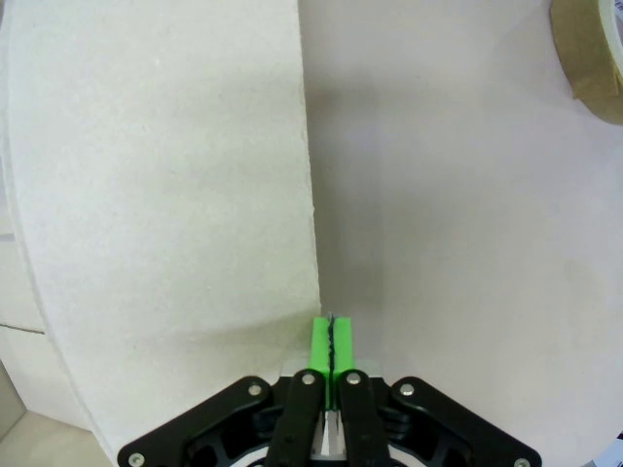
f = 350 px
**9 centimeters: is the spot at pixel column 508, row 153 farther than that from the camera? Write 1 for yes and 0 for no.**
1

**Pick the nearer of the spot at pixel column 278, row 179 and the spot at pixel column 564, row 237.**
In the depth comparison of the spot at pixel column 278, row 179 and the spot at pixel column 564, row 237, the closer one is the spot at pixel column 278, row 179.

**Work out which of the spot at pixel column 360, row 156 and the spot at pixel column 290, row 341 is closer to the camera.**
Of the spot at pixel column 360, row 156 and the spot at pixel column 290, row 341, the lower depth value goes to the spot at pixel column 290, row 341.

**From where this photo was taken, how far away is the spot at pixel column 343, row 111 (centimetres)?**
The spot at pixel column 343, row 111 sits 17.4 centimeters from the camera.

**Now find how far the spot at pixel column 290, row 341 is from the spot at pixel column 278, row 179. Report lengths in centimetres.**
The direct distance between the spot at pixel column 278, row 179 and the spot at pixel column 290, row 341 works out to 6.8 centimeters.

